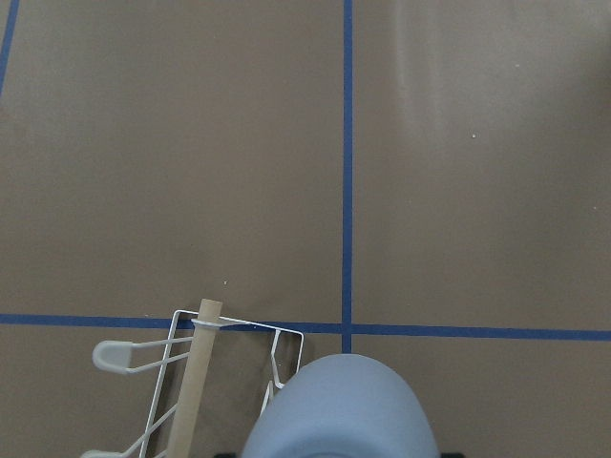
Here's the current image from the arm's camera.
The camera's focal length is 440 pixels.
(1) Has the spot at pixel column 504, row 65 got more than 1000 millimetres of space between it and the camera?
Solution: no
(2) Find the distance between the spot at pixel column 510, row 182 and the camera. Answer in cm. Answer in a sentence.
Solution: Relative to the camera, the spot at pixel column 510, row 182 sits at a depth of 48.0 centimetres.
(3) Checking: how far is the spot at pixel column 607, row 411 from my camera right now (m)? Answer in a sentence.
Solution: Looking through the camera, the spot at pixel column 607, row 411 is about 0.432 metres away.
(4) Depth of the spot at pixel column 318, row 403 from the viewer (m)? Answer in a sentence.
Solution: The spot at pixel column 318, row 403 sits 0.149 metres from the camera.
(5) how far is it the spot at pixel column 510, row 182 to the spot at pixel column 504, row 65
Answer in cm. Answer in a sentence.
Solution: The spot at pixel column 504, row 65 lies at a distance from the spot at pixel column 510, row 182 of about 14.1 centimetres.
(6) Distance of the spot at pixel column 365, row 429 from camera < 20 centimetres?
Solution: yes
